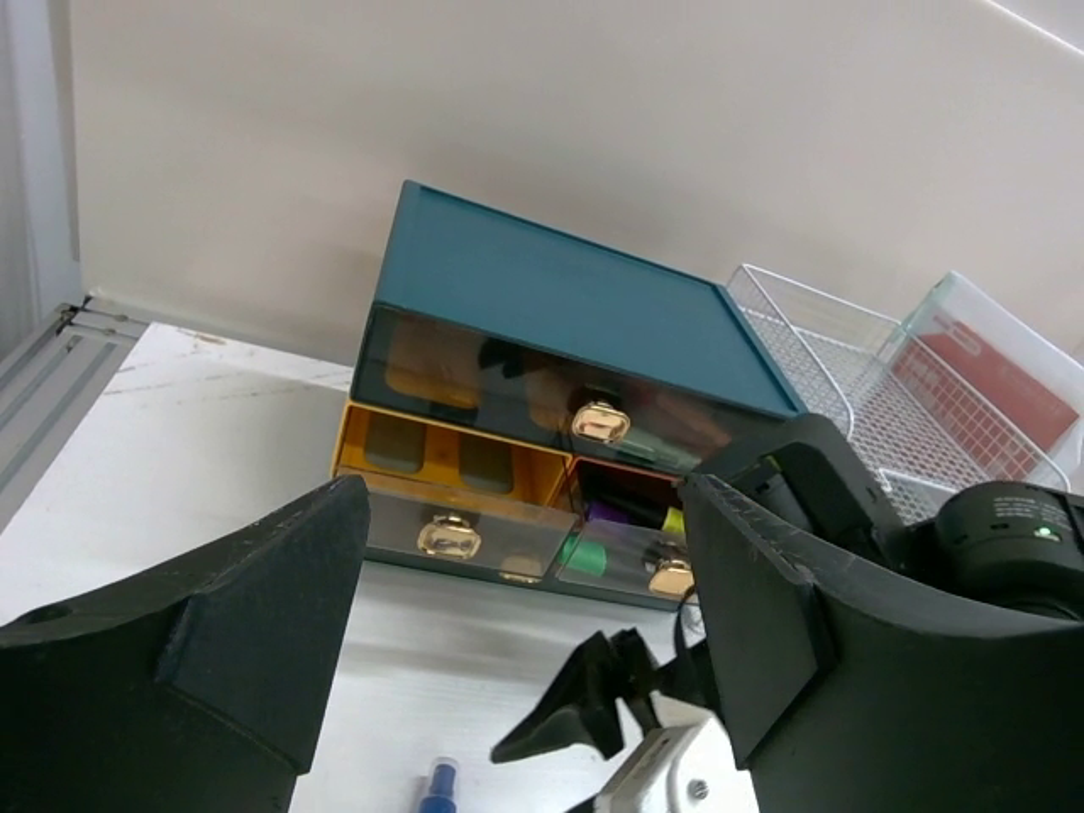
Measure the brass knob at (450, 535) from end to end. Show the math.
Actual span ≈ 3.6 cm
Edge pixels: (422, 531), (479, 540)
Span in pixels = √((479 − 422)² + (540 − 531)²) = 58 px
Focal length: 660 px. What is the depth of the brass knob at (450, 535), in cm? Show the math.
Distance from the camera = focal length × actual span ÷ span in pixels = 660 × 3.6 ÷ 58 = 41.0 cm
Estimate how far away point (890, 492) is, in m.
0.53
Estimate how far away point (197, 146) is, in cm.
61.2
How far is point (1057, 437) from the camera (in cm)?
57.2
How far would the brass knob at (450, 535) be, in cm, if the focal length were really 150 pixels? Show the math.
Distance from the camera = focal length × actual span ÷ span in pixels = 150 × 3.6 ÷ 58 = 9.3 cm
